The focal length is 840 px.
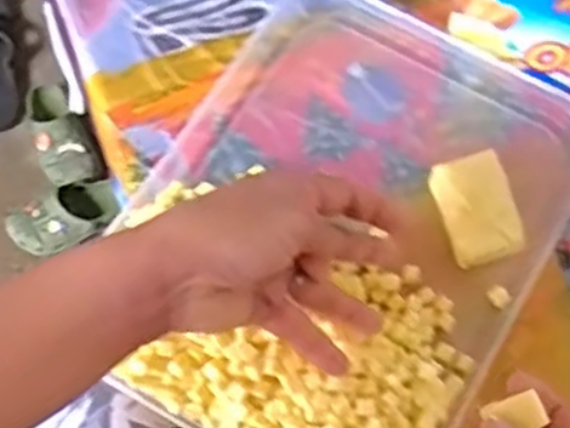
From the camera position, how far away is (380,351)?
18.85 inches

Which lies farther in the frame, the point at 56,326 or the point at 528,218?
the point at 528,218

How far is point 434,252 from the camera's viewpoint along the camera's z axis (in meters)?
0.52

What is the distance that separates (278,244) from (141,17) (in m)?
0.29

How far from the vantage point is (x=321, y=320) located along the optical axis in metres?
0.47

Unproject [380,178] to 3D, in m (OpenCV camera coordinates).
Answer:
(0.062, -0.023, 0.546)

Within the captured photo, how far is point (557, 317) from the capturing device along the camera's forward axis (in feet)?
1.65

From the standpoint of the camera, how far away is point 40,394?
36.8 cm

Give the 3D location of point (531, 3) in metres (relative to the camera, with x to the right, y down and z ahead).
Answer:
(0.155, -0.133, 0.529)

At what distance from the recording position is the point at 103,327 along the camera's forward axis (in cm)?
37.0

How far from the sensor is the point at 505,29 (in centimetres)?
54.8

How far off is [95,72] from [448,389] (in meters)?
0.32

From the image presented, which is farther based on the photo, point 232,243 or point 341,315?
point 341,315

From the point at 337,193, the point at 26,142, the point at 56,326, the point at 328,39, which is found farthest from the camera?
the point at 26,142

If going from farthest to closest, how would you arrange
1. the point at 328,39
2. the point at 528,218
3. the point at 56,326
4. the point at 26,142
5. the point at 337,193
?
the point at 26,142 → the point at 328,39 → the point at 528,218 → the point at 337,193 → the point at 56,326

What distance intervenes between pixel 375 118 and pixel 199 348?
19.9cm

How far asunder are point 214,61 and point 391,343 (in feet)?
0.78

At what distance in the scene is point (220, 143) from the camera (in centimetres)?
56.1

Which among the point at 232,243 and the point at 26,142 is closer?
the point at 232,243

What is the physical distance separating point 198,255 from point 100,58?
0.28 metres

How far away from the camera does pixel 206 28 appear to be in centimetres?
60.8

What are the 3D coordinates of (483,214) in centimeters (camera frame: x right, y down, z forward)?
(11.7, 0.0, 49.2)

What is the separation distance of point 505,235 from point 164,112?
0.787ft
